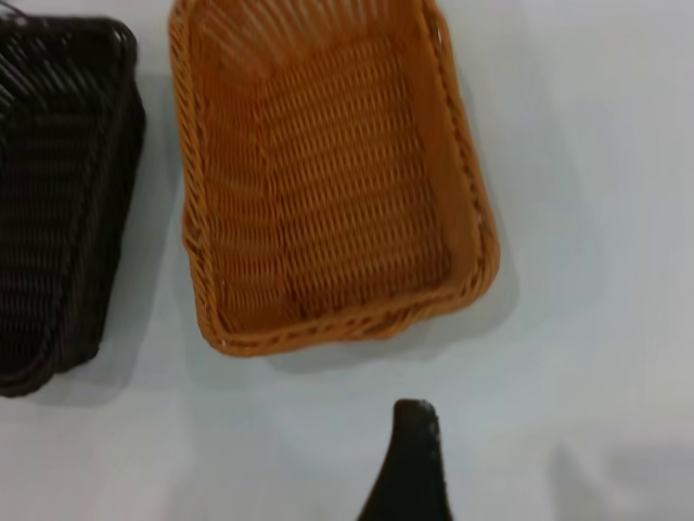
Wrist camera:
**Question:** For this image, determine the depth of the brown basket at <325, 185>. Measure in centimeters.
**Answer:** 50.6

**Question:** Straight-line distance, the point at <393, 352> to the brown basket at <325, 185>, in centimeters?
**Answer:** 13.9

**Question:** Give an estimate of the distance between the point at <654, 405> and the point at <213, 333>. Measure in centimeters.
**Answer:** 27.4

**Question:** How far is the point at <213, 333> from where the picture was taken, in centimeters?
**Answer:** 41.4

